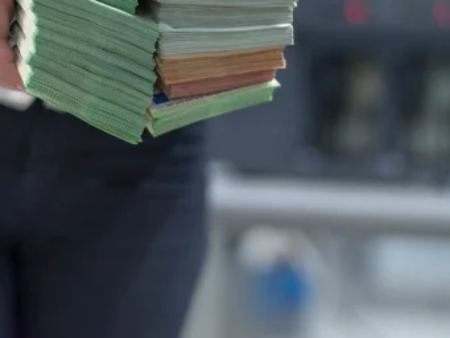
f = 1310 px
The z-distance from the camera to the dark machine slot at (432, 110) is 2.4 m.
